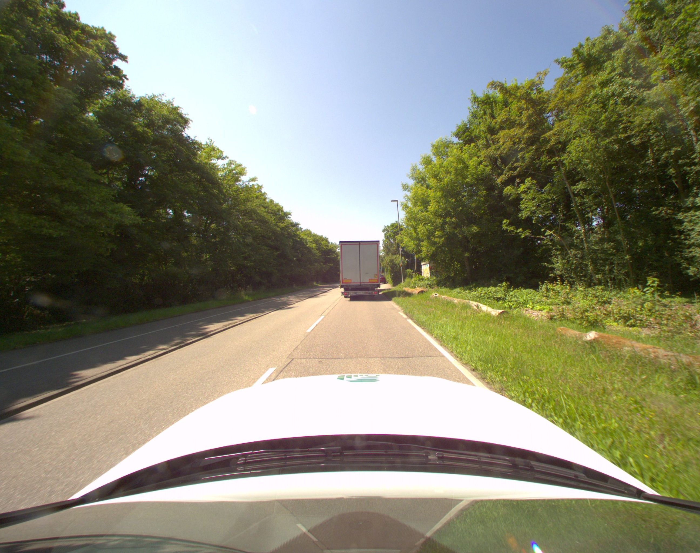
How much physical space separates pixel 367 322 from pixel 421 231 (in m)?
9.48

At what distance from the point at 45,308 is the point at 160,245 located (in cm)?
637

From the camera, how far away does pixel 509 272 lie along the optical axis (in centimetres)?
1622

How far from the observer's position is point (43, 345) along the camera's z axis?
7.58 m

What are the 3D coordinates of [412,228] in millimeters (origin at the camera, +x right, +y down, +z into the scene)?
(4197, -3314, 19128)

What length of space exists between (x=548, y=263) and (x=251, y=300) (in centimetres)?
2051

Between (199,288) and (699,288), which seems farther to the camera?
(199,288)

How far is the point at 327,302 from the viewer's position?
54.5 ft

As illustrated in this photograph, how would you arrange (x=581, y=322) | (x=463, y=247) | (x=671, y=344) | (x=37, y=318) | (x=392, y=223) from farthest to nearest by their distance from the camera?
(x=392, y=223), (x=463, y=247), (x=37, y=318), (x=581, y=322), (x=671, y=344)

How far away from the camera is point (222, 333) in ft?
28.5

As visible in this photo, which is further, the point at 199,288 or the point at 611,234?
the point at 199,288

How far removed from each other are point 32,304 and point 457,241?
22759 millimetres

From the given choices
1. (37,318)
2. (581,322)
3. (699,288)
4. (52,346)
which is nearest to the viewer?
(581,322)

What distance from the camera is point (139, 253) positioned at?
15.7m

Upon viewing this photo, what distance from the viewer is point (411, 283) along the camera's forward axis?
20.7 meters

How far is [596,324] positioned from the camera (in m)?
6.08

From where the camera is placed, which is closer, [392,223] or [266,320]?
[266,320]

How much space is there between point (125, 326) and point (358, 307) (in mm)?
9434

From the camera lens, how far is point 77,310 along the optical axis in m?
14.6

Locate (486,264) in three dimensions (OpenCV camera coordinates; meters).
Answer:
(8.74, -0.67, 17.37)

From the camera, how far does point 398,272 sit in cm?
3290

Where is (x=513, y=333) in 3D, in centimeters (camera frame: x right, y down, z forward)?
(318, 115, 526)

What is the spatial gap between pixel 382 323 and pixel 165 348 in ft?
19.6
